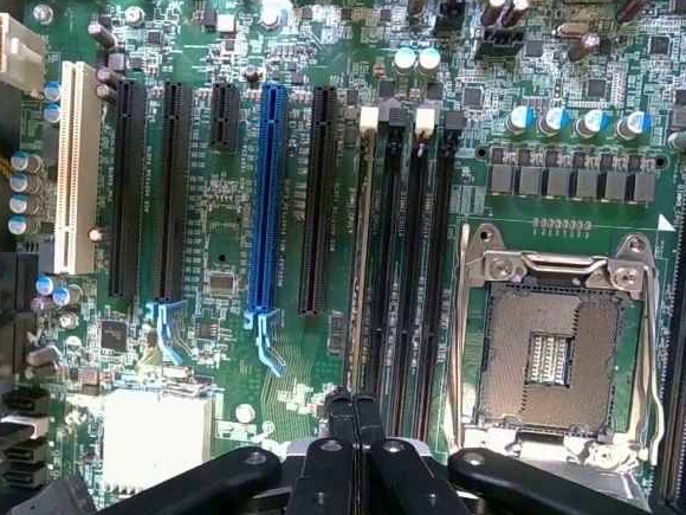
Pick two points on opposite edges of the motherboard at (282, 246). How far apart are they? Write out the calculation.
Actual size ≈ 27.3 cm
Edge pixels: (19, 246), (678, 246)
Apparent size = 678 - 19 = 659 px
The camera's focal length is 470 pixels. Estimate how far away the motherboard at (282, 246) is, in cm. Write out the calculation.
Depth = focal length × actual size / apparent size = 470 × 27.3 / 659 = 19.5 cm
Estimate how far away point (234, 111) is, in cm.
18.9
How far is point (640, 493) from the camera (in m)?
0.174
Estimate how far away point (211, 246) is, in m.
0.198
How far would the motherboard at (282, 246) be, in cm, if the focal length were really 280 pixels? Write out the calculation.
Depth = focal length × actual size / apparent size = 280 × 27.3 / 659 = 11.6 cm
